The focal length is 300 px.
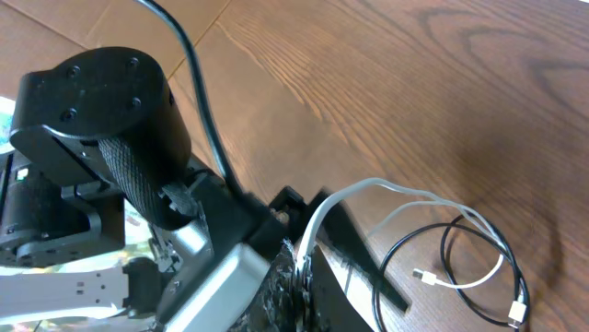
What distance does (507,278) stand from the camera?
1.165 feet

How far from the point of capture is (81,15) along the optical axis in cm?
68.1

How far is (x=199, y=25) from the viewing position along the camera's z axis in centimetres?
83.2

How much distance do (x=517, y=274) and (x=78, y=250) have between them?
0.436 meters

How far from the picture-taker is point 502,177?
0.388m

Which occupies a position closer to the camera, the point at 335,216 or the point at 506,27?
the point at 335,216

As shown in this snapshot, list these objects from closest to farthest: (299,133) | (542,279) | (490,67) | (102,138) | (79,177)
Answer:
(102,138) < (79,177) < (542,279) < (490,67) < (299,133)

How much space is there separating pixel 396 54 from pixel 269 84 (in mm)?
271

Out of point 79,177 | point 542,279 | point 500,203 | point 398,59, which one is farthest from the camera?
point 398,59

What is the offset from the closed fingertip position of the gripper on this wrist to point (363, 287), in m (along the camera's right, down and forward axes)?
(0.106, 0.145, 0.341)

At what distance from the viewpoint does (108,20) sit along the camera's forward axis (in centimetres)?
71.4

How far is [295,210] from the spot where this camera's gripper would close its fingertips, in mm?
86

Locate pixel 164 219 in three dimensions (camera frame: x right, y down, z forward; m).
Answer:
(-0.077, 0.033, 0.180)

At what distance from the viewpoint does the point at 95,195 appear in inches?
6.88

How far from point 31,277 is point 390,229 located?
47.4 centimetres

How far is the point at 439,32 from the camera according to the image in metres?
0.490

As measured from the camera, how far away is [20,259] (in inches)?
6.90

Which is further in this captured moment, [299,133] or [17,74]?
[17,74]

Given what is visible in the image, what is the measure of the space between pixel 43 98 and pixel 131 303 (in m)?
0.419

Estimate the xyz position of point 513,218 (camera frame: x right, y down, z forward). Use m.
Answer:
(0.277, 0.067, 0.369)

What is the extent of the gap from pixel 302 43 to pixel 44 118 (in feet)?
1.904

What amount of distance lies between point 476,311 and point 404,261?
3.85 inches

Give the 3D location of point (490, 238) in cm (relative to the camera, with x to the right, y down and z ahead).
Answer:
(25.2, 9.3, 37.5)

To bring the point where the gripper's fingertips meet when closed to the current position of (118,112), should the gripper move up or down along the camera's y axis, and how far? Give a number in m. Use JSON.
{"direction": "up", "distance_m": 0.059}

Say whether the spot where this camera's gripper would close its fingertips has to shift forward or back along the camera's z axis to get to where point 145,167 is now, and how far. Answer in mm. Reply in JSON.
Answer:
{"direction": "forward", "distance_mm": 56}

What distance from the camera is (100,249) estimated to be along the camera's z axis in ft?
0.638
